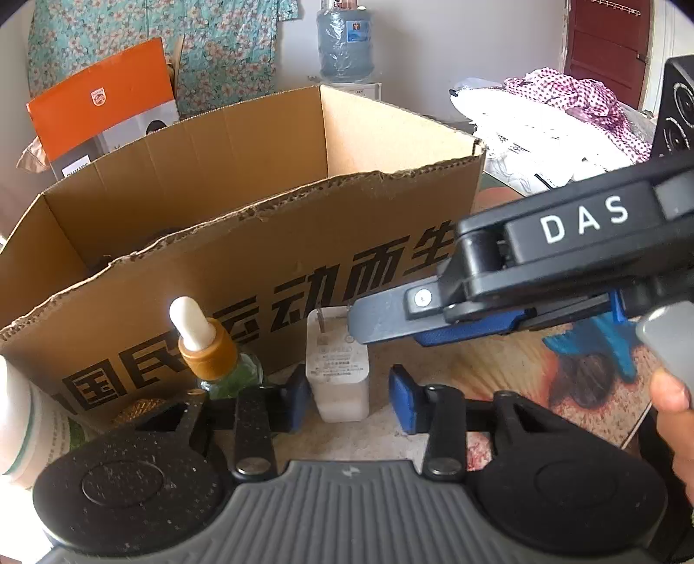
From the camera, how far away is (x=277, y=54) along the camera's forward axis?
4.150ft

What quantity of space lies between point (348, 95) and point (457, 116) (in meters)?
2.164

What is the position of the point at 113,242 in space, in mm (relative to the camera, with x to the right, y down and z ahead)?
(-252, -58, 275)

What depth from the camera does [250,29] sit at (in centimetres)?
111.3

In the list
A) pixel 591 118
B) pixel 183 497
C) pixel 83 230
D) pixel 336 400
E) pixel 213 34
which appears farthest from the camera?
pixel 213 34

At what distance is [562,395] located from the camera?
0.557 feet

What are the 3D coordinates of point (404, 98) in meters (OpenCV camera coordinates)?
(0.339, -1.226, 1.715)

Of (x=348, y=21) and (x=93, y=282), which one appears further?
(x=348, y=21)

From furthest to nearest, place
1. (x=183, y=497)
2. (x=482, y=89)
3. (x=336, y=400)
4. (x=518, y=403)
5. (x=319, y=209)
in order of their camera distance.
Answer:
(x=482, y=89) > (x=336, y=400) > (x=319, y=209) > (x=518, y=403) > (x=183, y=497)

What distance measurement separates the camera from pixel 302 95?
283 millimetres

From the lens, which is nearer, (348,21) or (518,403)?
(518,403)

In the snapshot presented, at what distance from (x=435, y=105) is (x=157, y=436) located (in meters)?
2.276

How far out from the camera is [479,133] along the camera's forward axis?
531mm

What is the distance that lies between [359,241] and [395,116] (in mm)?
119

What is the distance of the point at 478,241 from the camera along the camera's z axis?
2.73 inches

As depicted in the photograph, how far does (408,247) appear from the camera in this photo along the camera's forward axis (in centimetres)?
17.3

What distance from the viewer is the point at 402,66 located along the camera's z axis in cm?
155.9

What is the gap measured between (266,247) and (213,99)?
5.391 feet

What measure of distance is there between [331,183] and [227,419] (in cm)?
9.4

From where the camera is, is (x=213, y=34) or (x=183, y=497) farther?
(x=213, y=34)

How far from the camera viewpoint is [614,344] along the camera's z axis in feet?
0.623

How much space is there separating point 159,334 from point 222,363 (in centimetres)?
3.9

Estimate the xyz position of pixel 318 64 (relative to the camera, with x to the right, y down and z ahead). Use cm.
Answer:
(-16.4, -122.7, 138.3)
